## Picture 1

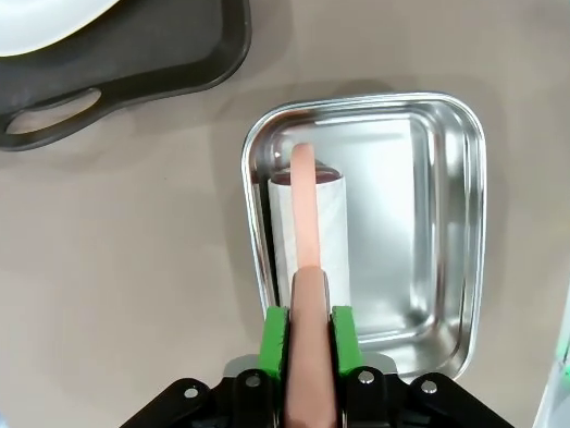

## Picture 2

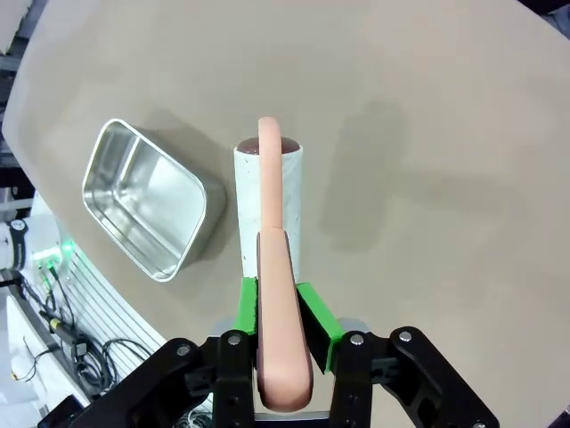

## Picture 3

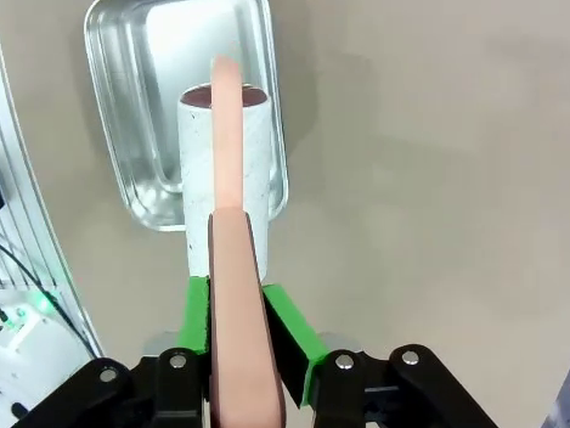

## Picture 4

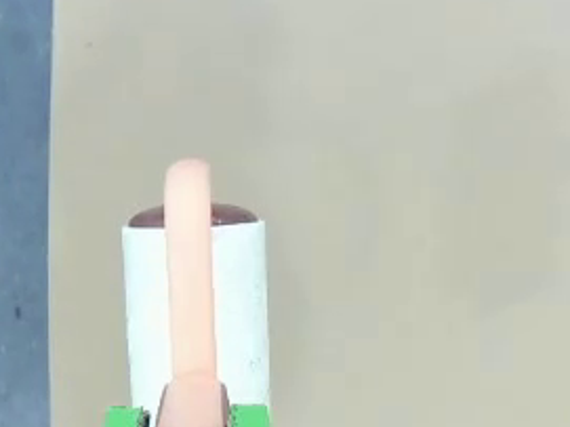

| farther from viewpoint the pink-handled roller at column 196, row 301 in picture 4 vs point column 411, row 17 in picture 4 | Point column 411, row 17 in picture 4 |
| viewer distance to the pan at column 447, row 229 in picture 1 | 0.24 meters |
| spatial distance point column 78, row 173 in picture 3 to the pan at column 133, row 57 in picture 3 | 0.12 meters |
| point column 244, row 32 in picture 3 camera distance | 0.31 meters |
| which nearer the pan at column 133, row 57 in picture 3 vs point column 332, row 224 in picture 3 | The pan at column 133, row 57 in picture 3 |
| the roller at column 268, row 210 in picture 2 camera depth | 0.17 meters |
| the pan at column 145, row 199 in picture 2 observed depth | 0.40 meters |
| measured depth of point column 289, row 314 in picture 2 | 0.12 meters |
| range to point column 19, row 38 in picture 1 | 0.20 meters |
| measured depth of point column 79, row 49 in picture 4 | 0.45 meters |
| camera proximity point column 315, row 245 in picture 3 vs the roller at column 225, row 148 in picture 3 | The roller at column 225, row 148 in picture 3 |
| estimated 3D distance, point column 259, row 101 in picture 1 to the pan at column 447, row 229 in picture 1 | 0.15 meters |
